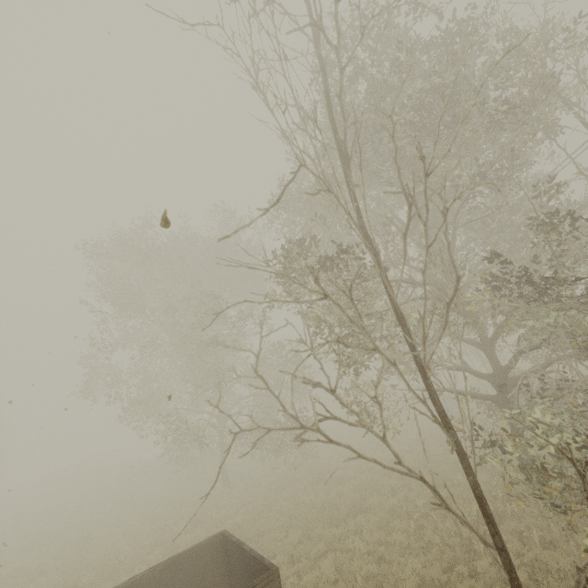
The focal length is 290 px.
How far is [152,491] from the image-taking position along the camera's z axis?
22.0 meters

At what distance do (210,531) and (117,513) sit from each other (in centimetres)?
1025

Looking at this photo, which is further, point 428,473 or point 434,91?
point 428,473

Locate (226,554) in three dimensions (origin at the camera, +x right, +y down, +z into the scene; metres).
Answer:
(-1.66, 6.41, 7.23)

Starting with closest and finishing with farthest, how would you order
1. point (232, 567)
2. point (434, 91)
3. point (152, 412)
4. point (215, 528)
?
point (232, 567)
point (434, 91)
point (215, 528)
point (152, 412)

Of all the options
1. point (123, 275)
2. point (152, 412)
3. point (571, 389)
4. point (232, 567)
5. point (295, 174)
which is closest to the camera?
point (295, 174)

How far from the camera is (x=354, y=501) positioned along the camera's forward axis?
1205 cm

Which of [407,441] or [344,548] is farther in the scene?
[407,441]

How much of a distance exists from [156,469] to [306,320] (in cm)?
2743

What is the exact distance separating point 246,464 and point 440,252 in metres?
21.7

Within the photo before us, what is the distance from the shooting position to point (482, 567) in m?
7.10

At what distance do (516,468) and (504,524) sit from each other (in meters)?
2.93

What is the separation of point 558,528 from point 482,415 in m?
14.7

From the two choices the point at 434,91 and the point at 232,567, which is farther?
the point at 434,91

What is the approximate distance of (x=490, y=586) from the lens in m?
7.11

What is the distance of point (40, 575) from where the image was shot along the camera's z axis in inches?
516

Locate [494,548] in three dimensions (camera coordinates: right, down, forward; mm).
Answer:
(2937, 3716, 4301)

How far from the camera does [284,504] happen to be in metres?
14.0

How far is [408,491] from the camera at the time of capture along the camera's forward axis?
493 inches

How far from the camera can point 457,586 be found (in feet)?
22.0

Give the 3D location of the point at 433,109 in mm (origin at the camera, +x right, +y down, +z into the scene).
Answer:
(4265, -5644, 9008)

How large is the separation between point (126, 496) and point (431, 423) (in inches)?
952

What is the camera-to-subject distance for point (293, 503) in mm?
14359
